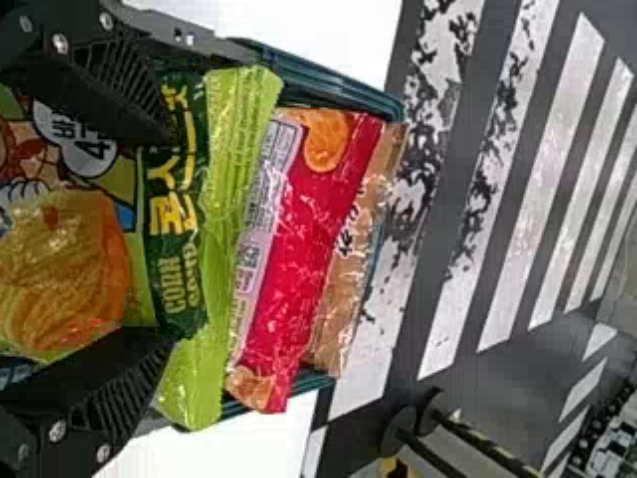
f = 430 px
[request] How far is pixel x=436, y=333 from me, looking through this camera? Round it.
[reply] 8 ft
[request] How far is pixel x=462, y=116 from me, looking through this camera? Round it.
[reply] 7 ft
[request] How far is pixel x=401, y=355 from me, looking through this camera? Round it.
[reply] 8 ft
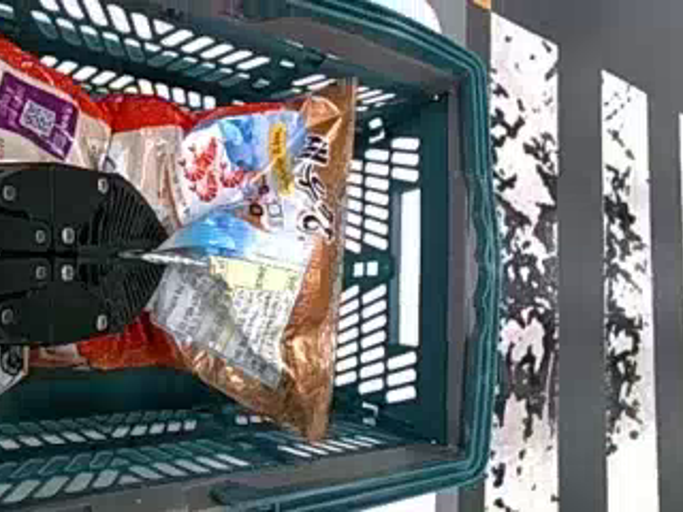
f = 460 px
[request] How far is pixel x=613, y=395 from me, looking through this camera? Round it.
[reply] 7 ft
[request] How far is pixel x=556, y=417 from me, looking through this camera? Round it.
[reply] 6 ft
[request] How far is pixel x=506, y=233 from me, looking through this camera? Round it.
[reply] 6 ft
